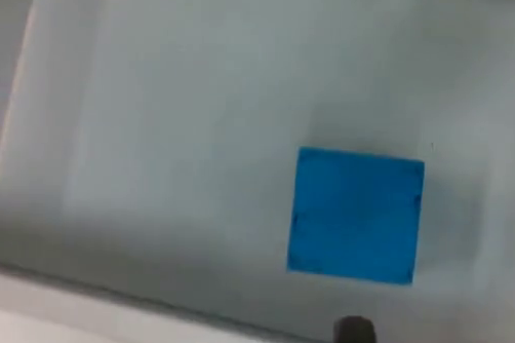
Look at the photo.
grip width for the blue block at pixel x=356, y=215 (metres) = 0.05
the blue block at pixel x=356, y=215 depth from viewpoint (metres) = 0.25
